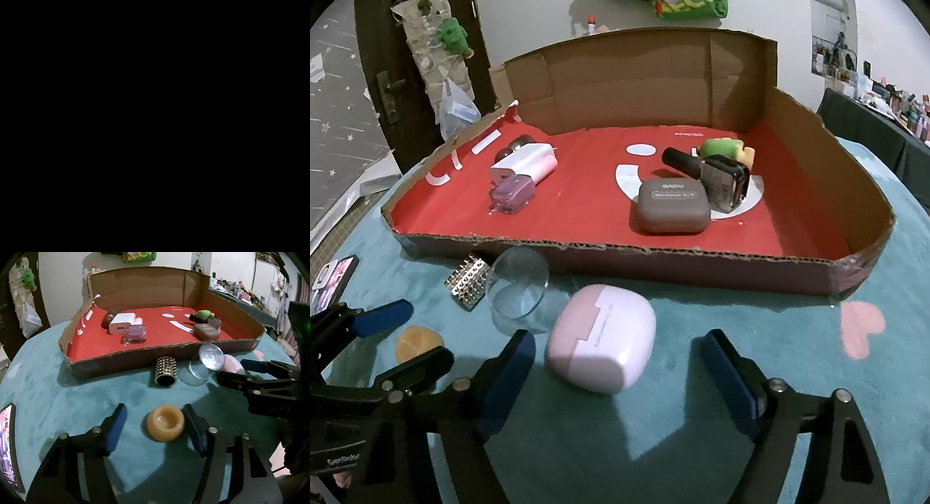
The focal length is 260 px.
Along the camera's viewing axis, pixel (560, 106) is 318 millimetres out.
A straight line from pixel (619, 469) to pixel (814, 369) would be 107 millimetres long.
Between pixel (531, 408) and pixel (509, 378), the one that comes first in depth is pixel (509, 378).
The nearer to the camera, of the pink clamshell earbud case at (602, 343) and pixel (463, 286), is the pink clamshell earbud case at (602, 343).
The distance between the lens and pixel (619, 469) is 79 millimetres.
Pixel (814, 369) appears at a camera distance of 93 millimetres.
